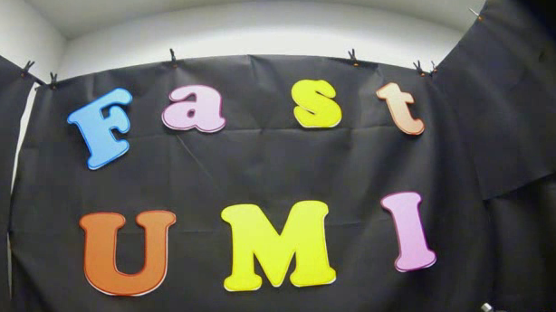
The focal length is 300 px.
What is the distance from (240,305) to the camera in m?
0.694

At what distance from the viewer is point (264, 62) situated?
1.167 m

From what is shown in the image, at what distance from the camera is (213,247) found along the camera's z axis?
0.773 metres

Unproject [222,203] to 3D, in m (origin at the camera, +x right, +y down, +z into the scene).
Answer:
(-0.167, 0.164, 0.848)

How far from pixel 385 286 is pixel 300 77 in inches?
35.22

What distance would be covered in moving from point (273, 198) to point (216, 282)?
1.101 ft

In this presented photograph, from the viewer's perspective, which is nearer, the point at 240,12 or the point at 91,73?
the point at 91,73

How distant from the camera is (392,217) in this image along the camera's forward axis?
89.1cm

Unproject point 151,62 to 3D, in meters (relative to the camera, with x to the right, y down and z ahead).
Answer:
(-0.497, -0.489, 1.127)

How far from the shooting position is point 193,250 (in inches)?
29.76

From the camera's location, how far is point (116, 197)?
781 mm

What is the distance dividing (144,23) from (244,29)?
744 mm

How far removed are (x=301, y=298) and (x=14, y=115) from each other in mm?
1220

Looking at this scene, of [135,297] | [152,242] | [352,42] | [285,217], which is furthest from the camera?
[352,42]

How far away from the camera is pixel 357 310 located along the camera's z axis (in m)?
0.724

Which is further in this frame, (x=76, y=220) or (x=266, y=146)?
(x=266, y=146)

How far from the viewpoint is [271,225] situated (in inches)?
33.16

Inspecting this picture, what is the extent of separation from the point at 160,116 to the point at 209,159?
26.5 cm

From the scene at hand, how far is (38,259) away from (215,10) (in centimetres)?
207.5

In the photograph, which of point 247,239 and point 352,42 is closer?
point 247,239

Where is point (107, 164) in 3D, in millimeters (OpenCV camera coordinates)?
(-550, 10, 831)

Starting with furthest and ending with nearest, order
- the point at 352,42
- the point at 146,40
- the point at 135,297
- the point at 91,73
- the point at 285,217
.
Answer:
the point at 146,40 → the point at 352,42 → the point at 91,73 → the point at 285,217 → the point at 135,297

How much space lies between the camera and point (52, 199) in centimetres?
71.1
